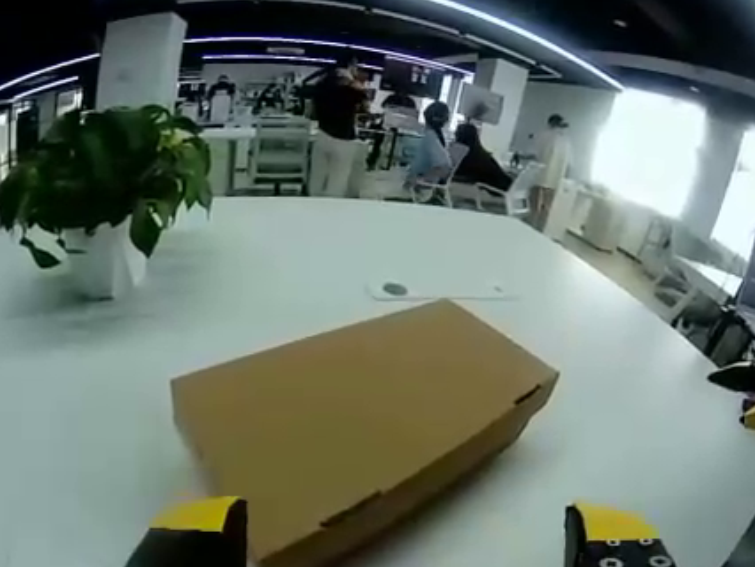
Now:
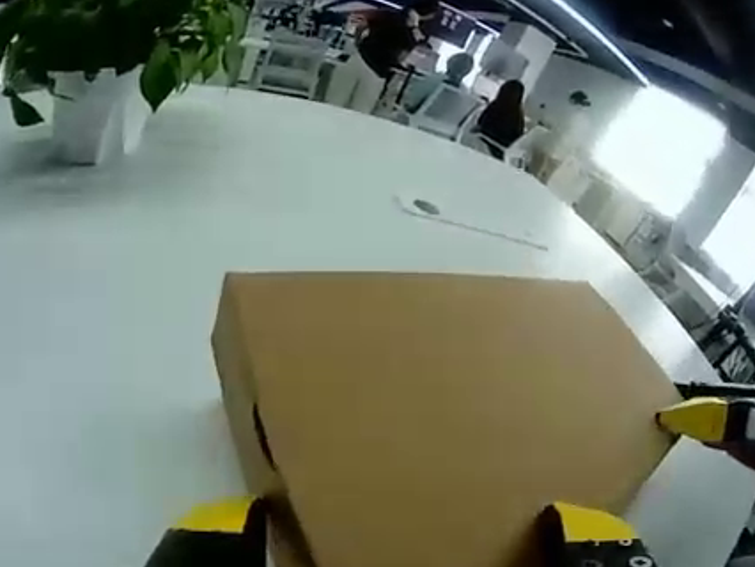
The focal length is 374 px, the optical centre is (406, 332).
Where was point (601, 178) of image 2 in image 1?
[600, 195]
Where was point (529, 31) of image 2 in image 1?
[499, 64]
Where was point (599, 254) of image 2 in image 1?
[582, 284]
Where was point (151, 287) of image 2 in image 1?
[170, 399]
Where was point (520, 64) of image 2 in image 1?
[496, 102]
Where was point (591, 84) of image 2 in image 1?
[570, 102]
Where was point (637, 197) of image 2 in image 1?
[638, 205]
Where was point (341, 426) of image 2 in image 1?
[258, 482]
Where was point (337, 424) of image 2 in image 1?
[256, 481]
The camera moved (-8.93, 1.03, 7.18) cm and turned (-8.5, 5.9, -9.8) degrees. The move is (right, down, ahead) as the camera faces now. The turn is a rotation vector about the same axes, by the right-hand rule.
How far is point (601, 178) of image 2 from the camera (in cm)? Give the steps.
Match in image 1: (600, 195)
Lens distortion: too large to triangulate
Estimated depth: about 373.4 cm
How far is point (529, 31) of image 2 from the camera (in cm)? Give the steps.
Match in image 1: (499, 64)
Lens distortion: too large to triangulate
Estimated depth: about 366.4 cm
